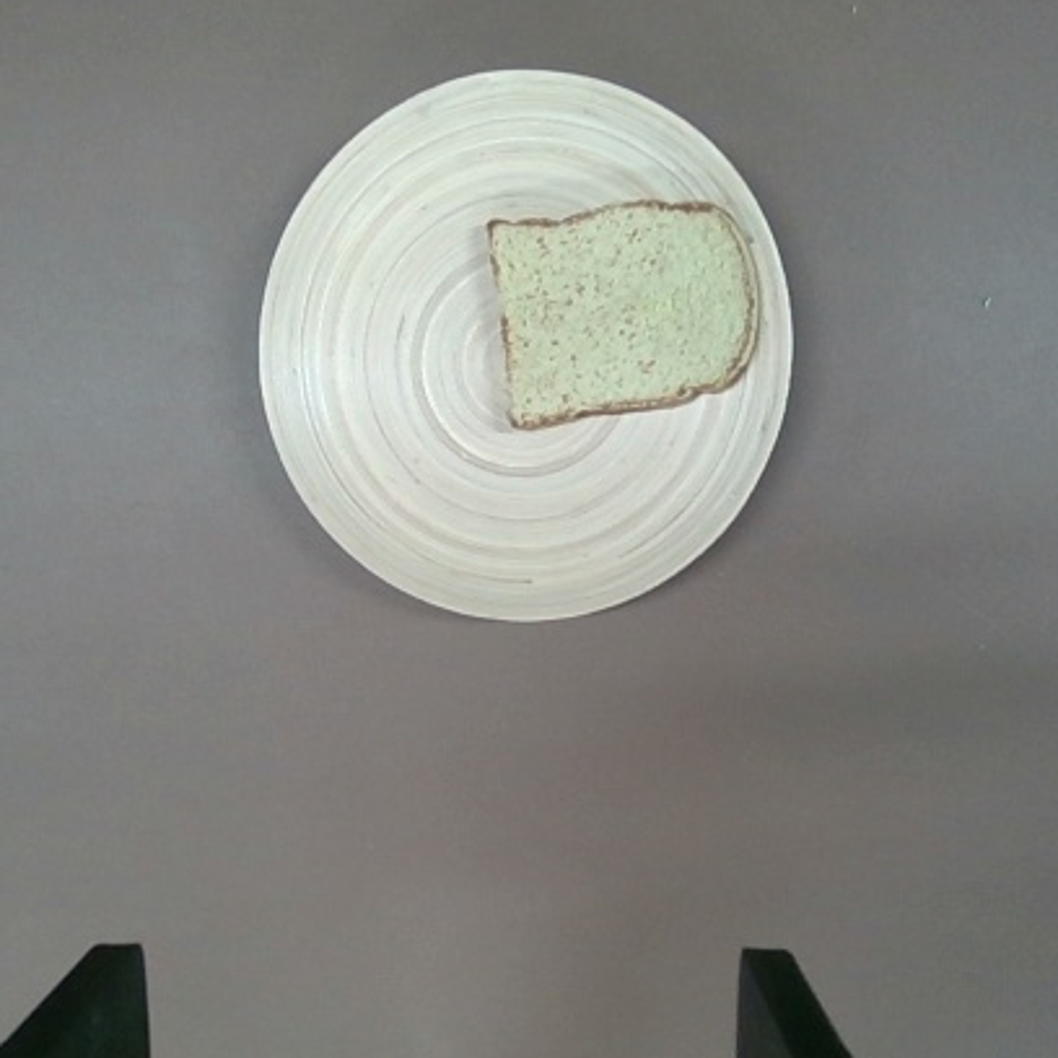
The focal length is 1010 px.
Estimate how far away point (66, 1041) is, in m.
0.124
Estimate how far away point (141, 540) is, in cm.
63.1
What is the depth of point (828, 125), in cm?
57.4
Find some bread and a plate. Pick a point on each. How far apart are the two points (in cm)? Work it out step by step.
Bread: pixel (628, 299), depth: about 55.6 cm
Plate: pixel (488, 519), depth: about 60.3 cm
Gap in the image plane: about 14.1 cm
Depth gap = 60.3 - 55.6 = 4.7 cm
Total distance = sqrt(gap in the image plane^2 + depth gap^2) = sqrt(14.1^2 + 4.7^2) = 14.9 cm
